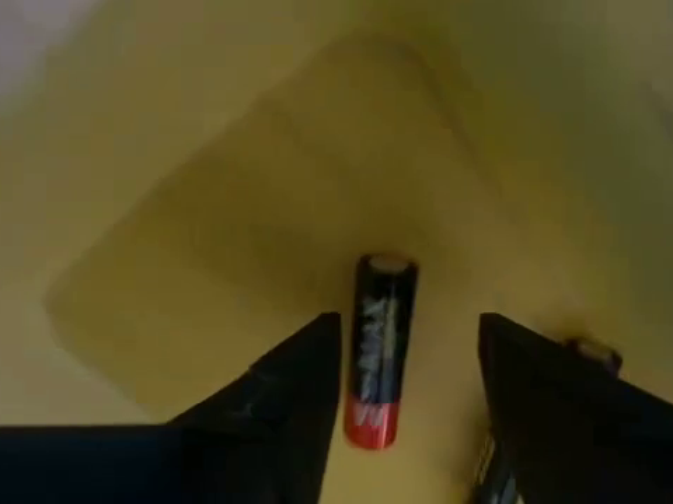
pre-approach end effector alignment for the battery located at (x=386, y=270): 0.5 cm to the left, 1.3 cm up.
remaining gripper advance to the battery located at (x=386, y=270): 0.7 cm.
